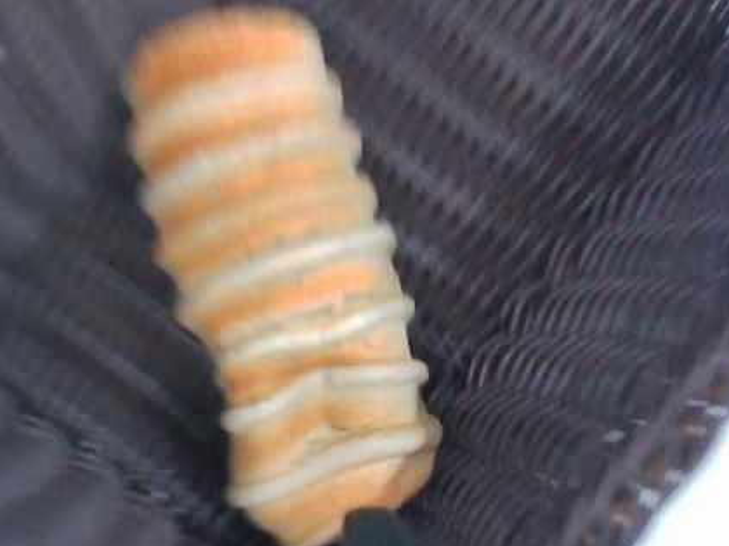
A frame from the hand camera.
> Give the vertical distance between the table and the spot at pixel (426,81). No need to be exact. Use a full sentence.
The spot at pixel (426,81) is 0 mm above the table.
